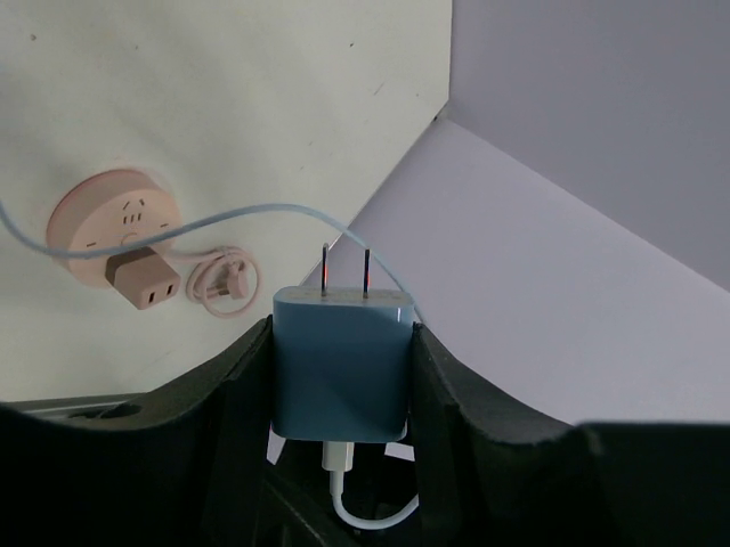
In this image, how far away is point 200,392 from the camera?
84mm

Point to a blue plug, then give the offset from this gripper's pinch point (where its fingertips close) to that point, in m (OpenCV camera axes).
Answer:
(339, 370), offset (-0.001, 0.009, -0.022)

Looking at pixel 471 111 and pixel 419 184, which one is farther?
pixel 419 184

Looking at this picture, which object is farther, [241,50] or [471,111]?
[471,111]

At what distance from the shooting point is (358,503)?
0.201 meters

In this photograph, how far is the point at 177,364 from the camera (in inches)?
25.13

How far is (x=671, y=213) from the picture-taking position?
69.2 cm

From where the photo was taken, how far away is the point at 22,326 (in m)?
0.376

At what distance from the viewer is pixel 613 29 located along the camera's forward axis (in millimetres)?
488

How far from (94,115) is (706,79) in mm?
577

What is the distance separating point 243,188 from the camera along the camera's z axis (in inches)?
19.95

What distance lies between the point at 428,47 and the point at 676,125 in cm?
34.6

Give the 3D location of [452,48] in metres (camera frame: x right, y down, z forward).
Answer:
(0.144, -0.369, 0.718)

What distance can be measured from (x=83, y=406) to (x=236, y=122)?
37.3 cm

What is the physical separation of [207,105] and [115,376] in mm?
348

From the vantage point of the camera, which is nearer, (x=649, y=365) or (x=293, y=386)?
(x=293, y=386)

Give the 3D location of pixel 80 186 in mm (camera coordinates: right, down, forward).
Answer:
(-215, -69, 336)

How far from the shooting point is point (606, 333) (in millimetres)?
795
